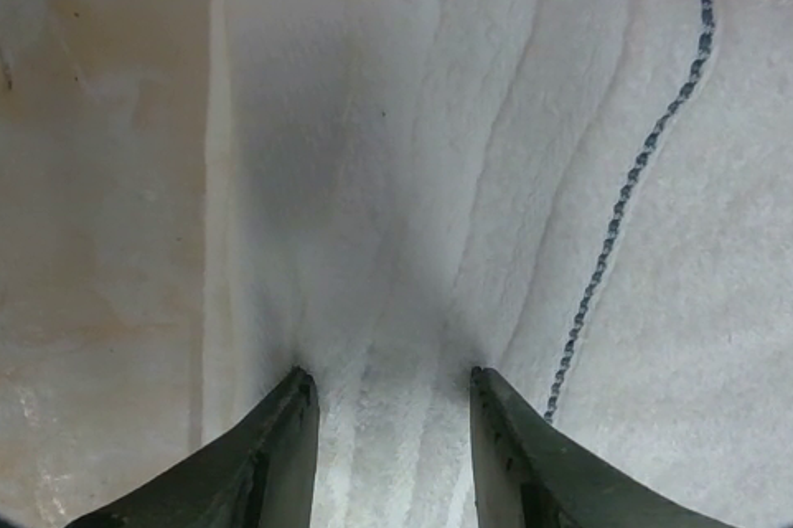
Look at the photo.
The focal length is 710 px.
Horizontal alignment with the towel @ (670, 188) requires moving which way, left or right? Right
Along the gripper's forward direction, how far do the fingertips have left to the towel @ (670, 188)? Around 20 mm
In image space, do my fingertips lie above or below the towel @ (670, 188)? Below
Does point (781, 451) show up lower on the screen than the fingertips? Yes
